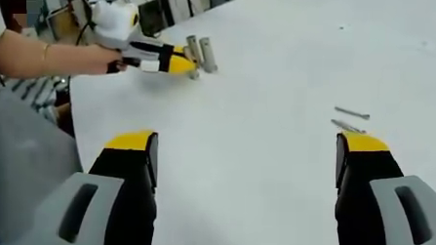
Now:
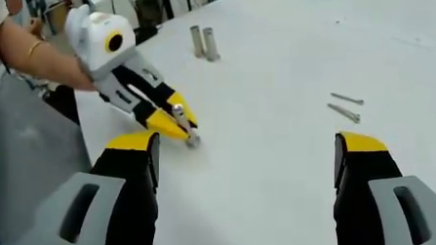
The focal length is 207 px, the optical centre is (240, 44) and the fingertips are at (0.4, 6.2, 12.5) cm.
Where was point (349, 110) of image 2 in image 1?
[354, 125]
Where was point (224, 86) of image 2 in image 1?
[223, 98]
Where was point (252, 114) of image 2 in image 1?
[251, 128]
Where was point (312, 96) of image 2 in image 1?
[314, 105]
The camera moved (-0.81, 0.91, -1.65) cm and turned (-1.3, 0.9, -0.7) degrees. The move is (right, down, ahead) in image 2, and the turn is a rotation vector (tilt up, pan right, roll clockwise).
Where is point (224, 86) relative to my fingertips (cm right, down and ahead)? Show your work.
Match in image 1: (223, 98)
Lens distortion: small
With the camera's turn undone = (223, 98) rotated by (1.3, -0.9, 0.7) degrees = (219, 93)
Shift in y = 93 - 86 = 7 px, too small to triangulate
Estimated depth: about 33.1 cm
Right of the camera = (x - centre x) * depth / focal length = (224 - 240) * 33.1 / 207 = -2.6 cm
Down from the camera = (y - centre y) * depth / focal length = (86 - 44) * 33.1 / 207 = 6.7 cm
Offset = (right, down, depth) - fingertips = (-2.6, 6.7, 33.1) - (0.4, 6.2, 12.5) = (-3.0, 0.5, 20.6) cm
Between the fingers? no
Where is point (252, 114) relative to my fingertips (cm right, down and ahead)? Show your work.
Match in image 1: (251, 128)
Lens distortion: too large to triangulate
Estimated depth: about 27.0 cm
Right of the camera: about 1.6 cm
Down from the camera: about 9.5 cm
Offset = (right, down, depth) - fingertips = (1.6, 9.5, 27.0) - (0.4, 6.2, 12.5) = (1.2, 3.3, 14.5) cm
Between the fingers? no
